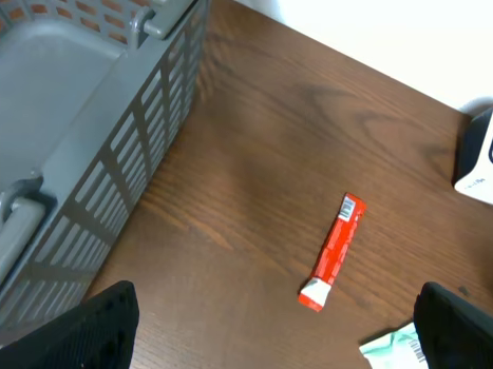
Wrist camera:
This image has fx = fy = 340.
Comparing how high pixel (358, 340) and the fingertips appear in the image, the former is lower.
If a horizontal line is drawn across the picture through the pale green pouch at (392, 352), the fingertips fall above it.
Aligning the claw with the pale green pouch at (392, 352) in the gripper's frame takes 143 millimeters right and 295 millimeters down.
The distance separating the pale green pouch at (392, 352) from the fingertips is 386 millimeters.
